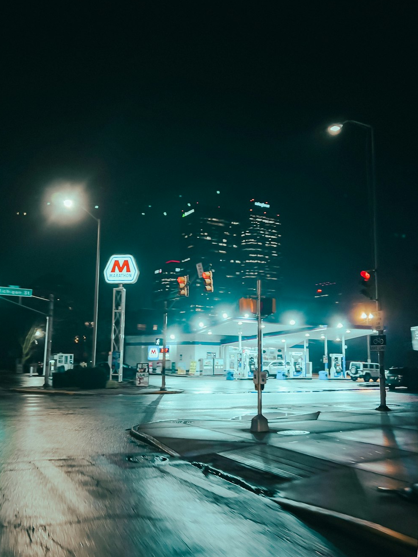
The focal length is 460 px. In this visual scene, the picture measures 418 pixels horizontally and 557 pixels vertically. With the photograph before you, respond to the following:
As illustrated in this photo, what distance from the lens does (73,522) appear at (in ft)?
17.0

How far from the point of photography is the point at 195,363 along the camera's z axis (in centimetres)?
5601

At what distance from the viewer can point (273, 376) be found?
53.2 metres

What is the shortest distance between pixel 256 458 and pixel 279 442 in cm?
185

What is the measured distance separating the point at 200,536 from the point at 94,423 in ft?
31.2

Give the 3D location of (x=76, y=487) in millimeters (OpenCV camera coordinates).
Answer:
(-1908, 3006, 6606)

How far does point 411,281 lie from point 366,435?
154 ft

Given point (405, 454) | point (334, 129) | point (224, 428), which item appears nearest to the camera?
point (405, 454)

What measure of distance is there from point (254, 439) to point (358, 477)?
3626mm

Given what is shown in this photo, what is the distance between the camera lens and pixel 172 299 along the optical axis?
3132 cm

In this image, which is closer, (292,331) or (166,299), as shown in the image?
(166,299)

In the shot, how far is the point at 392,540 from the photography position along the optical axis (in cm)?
463

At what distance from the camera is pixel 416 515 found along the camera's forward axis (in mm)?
5389

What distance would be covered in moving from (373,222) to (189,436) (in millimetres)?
12599

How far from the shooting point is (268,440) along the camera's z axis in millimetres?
10368

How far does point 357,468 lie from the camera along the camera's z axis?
7.71 metres

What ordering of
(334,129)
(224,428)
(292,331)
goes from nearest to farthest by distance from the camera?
(224,428)
(334,129)
(292,331)

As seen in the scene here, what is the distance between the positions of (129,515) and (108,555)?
1.16 metres

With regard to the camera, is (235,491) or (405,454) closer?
(235,491)

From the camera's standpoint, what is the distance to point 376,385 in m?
42.9

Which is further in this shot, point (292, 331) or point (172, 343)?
point (172, 343)

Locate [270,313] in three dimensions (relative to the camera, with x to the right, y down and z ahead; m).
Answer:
(1.62, 0.93, 12.21)

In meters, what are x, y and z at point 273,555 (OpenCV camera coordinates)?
(0.62, 2.64, 4.39)
